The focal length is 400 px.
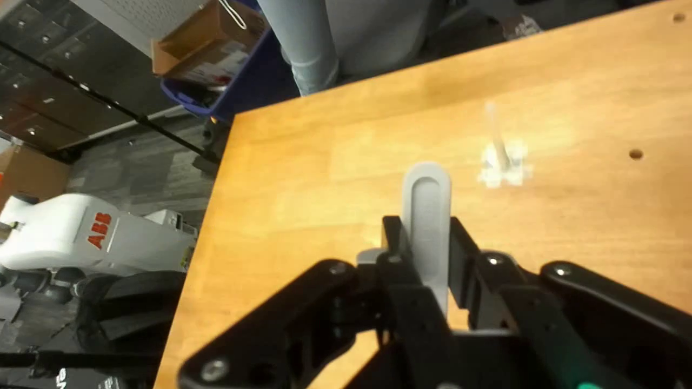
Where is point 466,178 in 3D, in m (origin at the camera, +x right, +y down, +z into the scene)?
(0.115, -0.019, 0.386)

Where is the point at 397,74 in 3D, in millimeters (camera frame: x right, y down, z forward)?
(63, -156, 502)

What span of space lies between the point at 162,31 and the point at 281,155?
1345 mm

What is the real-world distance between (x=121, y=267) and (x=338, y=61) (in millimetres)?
1065

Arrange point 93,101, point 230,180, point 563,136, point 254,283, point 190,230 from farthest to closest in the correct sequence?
1. point 93,101
2. point 190,230
3. point 230,180
4. point 254,283
5. point 563,136

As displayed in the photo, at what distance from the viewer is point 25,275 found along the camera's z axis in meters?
1.475

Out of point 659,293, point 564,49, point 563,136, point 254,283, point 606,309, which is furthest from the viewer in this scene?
point 254,283

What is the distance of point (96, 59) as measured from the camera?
1.718 metres

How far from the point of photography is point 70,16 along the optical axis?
59.18 inches

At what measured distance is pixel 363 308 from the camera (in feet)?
0.398

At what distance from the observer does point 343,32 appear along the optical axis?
1.190 m

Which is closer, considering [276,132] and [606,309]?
[606,309]

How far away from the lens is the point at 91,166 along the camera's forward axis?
2754mm

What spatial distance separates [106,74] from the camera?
1817 millimetres

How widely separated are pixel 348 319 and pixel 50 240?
151.8 cm

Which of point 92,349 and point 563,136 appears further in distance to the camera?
point 92,349

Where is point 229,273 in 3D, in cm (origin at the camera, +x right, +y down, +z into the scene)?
(-15.4, 10.0, 51.9)

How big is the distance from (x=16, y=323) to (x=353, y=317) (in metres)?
3.170

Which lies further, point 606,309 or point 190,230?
point 190,230

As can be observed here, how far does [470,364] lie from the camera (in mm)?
81

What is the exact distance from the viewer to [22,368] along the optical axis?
0.592 metres

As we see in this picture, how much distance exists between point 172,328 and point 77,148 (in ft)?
9.781

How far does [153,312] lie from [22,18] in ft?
4.296
